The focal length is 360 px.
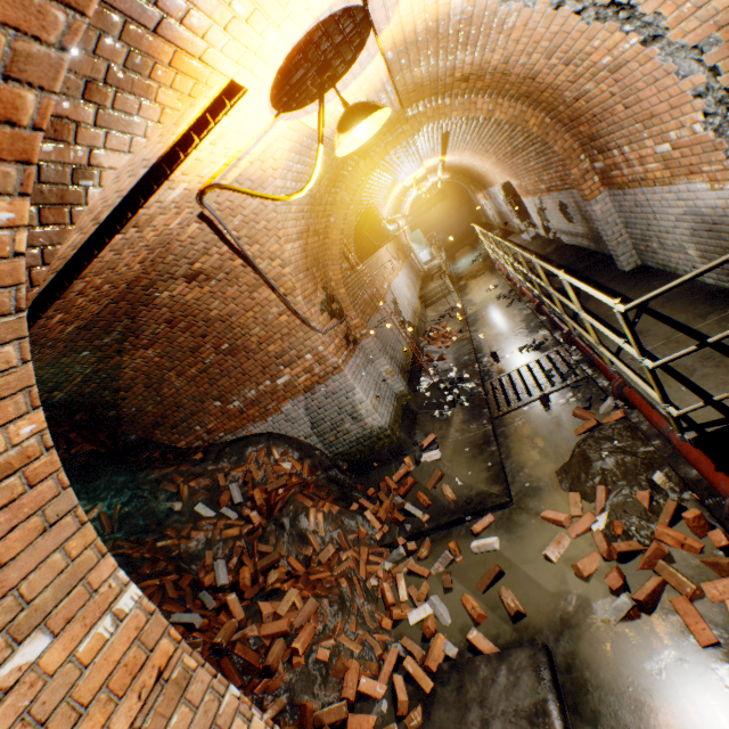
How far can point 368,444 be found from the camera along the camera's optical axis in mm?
6422

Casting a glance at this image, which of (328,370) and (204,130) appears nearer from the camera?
(204,130)

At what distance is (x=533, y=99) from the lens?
479 cm

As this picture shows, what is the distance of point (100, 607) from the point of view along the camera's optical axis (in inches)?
53.1

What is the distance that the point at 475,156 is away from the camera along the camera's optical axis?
10.8 metres

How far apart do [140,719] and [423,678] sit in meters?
2.87

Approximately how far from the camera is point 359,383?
20.1 feet

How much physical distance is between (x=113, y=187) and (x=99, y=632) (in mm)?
2347

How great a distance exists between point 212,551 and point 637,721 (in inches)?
190

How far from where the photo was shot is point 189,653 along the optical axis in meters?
1.84

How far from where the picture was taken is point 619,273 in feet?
19.3

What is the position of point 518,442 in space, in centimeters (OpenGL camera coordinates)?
(233, -118, -551)

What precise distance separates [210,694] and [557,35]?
513cm

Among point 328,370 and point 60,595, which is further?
point 328,370

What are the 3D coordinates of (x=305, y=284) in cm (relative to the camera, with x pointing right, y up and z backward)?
(-89, 121, -551)

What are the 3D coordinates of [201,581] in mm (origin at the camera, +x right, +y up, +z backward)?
(-2092, -2777, -4664)

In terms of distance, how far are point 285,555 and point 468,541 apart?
2.48 meters

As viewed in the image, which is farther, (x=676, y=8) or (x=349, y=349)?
(x=349, y=349)

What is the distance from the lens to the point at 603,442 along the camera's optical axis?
4.40 metres

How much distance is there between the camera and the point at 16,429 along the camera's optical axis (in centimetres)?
110

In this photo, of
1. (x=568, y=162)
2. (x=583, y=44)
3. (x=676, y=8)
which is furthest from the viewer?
(x=568, y=162)

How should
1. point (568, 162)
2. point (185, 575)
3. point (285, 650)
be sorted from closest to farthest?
point (285, 650) → point (185, 575) → point (568, 162)

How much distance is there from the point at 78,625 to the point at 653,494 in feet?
15.0
